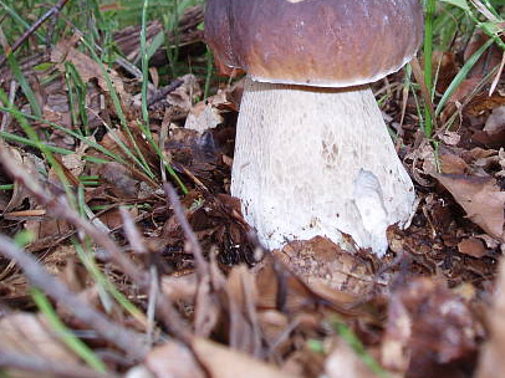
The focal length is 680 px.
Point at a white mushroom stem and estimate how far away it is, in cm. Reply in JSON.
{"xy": [317, 167], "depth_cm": 32.1}
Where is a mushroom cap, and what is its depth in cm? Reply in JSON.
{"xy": [314, 13], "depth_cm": 28.3}
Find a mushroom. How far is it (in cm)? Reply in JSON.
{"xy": [315, 87], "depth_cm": 32.5}
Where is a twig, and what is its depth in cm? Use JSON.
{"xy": [64, 0], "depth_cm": 35.9}
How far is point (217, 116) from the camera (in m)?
0.41
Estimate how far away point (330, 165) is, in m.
0.32
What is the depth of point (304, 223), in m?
0.32
